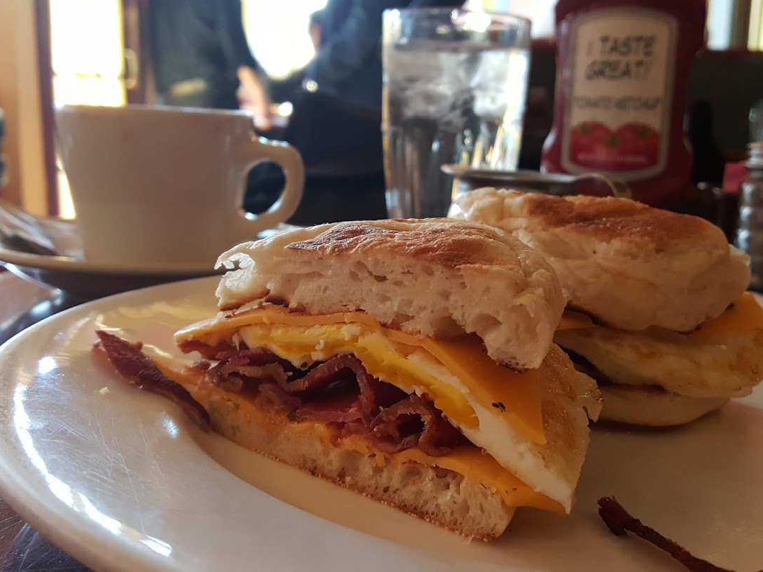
Prompt: Distance of the breakfast sandwich at (x=398, y=368) from the lens? Tell me briefly.
Response: Looks like 9.0 inches.

Prompt: Distance of the crispy bacon piece at (x=335, y=398) from the lens? Tell me briefly.
Response: Looks like 9.8 inches.

Prompt: Distance of the white coffee mug at (x=167, y=182) from the lens? Tell me briefly.
Response: Looks like 14.8 inches.

Prompt: Distance of the melted cheese at (x=453, y=459) from the lens? Tell me briefly.
Response: Looks like 8.7 inches.

Prompt: Distance of the toasted english muffin at (x=410, y=280) from the lens? Tell me briefly.
Response: Looks like 8.8 inches.

Prompt: Distance of pixel (x=386, y=422) from the lens? Tell me briefly.
Response: Looks like 9.1 inches.

Prompt: How far into the scene is pixel (x=682, y=22), counting from the camera? Answer in a sentence.
Response: Its depth is about 17.6 inches.

